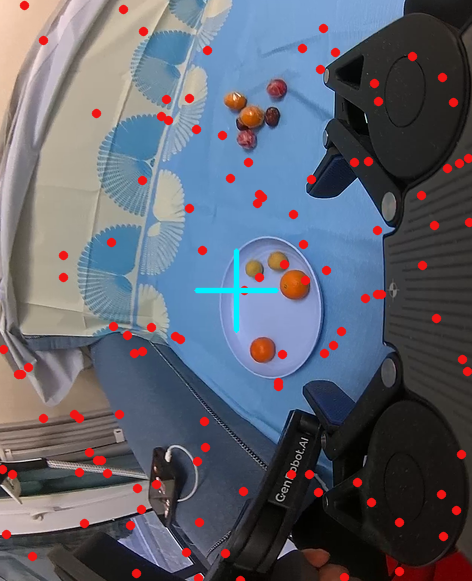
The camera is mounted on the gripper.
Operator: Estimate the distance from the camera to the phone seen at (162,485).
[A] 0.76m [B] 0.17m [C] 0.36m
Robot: [C] 0.36m
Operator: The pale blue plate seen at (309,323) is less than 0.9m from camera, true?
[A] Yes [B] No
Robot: [A] Yes
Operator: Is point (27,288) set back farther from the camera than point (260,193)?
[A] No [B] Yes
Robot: [B] Yes
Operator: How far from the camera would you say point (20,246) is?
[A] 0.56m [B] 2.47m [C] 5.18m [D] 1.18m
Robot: [A] 0.56m
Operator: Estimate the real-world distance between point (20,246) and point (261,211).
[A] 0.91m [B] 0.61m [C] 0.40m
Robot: [B] 0.61m
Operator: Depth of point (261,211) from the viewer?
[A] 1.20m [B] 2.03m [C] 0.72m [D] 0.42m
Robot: [D] 0.42m
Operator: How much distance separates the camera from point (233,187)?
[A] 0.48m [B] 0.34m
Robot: [A] 0.48m
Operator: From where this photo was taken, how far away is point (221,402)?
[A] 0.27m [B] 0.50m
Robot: [B] 0.50m
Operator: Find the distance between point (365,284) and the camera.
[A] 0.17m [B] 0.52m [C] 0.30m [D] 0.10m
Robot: [C] 0.30m
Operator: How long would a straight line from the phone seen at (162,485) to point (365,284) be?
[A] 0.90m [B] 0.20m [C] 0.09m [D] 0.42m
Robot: [D] 0.42m
